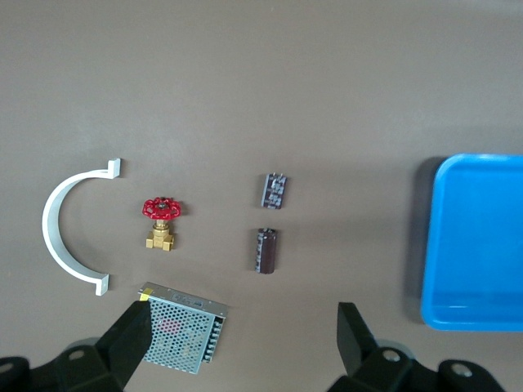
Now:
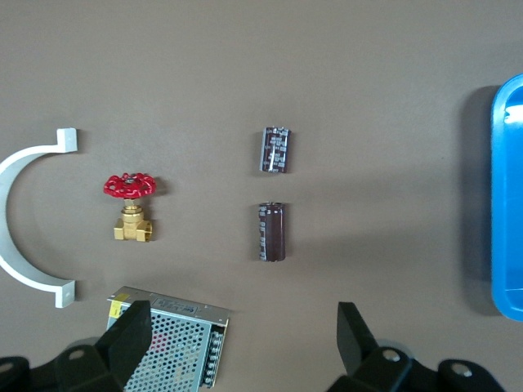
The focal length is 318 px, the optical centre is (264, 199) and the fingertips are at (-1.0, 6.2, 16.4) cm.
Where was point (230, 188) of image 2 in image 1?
[236, 214]
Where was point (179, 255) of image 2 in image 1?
[193, 261]
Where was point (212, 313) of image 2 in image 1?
[215, 307]
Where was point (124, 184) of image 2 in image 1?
[158, 208]
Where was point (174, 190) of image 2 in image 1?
[193, 212]
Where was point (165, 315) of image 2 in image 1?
[180, 307]
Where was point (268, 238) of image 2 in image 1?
[263, 256]
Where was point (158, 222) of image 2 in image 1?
[179, 235]
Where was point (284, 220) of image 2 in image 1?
[276, 244]
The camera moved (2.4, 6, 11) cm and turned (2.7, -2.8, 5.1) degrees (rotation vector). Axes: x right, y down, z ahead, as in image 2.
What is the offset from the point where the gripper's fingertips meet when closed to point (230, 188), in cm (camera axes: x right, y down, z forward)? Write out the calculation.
Same point in image 1: (236, 214)
Lens distortion: small
Corrected for the turn = (236, 214) rotated by (-2.7, 2.8, -5.1) degrees = (254, 231)
Shift in y = 231 - 188 = 43 px
Pixels from centre = 231 - 199 = 32 px
Depth = (focal length * move down - pixels from centre * move ahead) / shift = (318 * 6 - 32 * 11) / 43 = (1908 - 352) / 43 = 1556 / 43 = 36.2 cm
Right of the camera = (x - centre x) * depth / focal length = (230 - 264) * 36.2 / 318 = -3.9 cm
Down from the camera = (y - centre y) * depth / focal length = (188 - 199) * 36.2 / 318 = -1.3 cm
From the fingertips = (right, down, depth) - fingertips = (-3.9, -1.3, 36.2) - (-1.0, 6.2, 16.4) = (-2.9, -7.5, 19.8) cm
Between the fingers? no
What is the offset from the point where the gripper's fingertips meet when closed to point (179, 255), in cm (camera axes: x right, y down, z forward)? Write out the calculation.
Same point in image 1: (193, 261)
Lens distortion: small
Corrected for the turn = (193, 261) rotated by (-2.7, 2.8, -5.1) degrees = (215, 281)
Shift in x = 215 - 179 = 36 px
Pixels from centre = 215 - 264 = -49 px
Depth = (focal length * move right - pixels from centre * move ahead) / shift = (318 * 2.4 - (-49) * 11) / 36 = (763.2 - (-539)) / 36 = 1302.2 / 36 = 36.2 cm
Right of the camera = (x - centre x) * depth / focal length = (179 - 264) * 36.2 / 318 = -9.7 cm
Down from the camera = (y - centre y) * depth / focal length = (255 - 199) * 36.2 / 318 = 6.4 cm
From the fingertips = (right, down, depth) - fingertips = (-9.7, 6.4, 36.2) - (-1.0, 6.2, 16.4) = (-8.7, 0.2, 19.8) cm
Between the fingers? no
